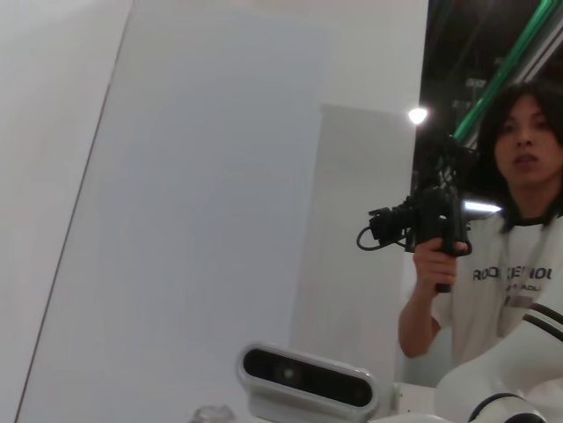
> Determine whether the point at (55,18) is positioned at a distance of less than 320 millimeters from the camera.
nope
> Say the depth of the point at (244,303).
around 867 millimeters
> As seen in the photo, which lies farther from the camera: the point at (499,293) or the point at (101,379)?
the point at (499,293)
